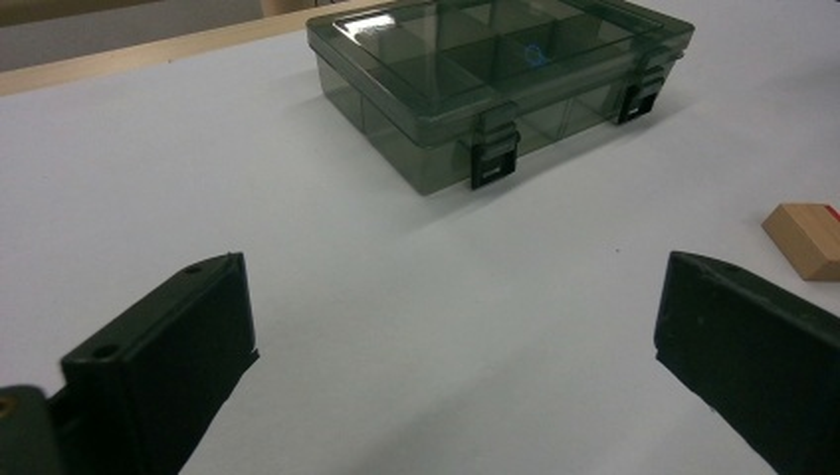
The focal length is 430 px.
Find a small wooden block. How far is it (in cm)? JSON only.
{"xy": [801, 226], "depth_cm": 19.1}
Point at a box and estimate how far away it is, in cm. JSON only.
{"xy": [468, 80], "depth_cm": 22.0}
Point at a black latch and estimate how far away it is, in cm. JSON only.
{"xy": [498, 135], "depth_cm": 20.6}
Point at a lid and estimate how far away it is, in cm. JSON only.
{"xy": [444, 58], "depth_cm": 23.5}
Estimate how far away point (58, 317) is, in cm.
16.6
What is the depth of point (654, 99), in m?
0.27
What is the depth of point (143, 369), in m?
0.06
